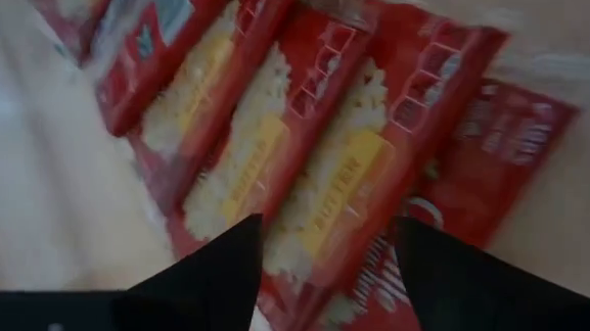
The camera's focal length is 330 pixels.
[request] Answer this for the image: point (556, 202) closer to the camera than point (36, 209)?
1) No
2) Yes
[reply] 2
[request] the camera and point (153, 7) more than 0.4 meters apart?
1) Yes
2) No
[reply] 2
[request] Which is farther away in this picture, point (116, 277) or point (365, 224)?
1) point (116, 277)
2) point (365, 224)
[reply] 1
[request] How far back from the lens is point (87, 161)?
1) 0.302 meters
2) 0.141 meters
3) 0.207 meters
[reply] 1
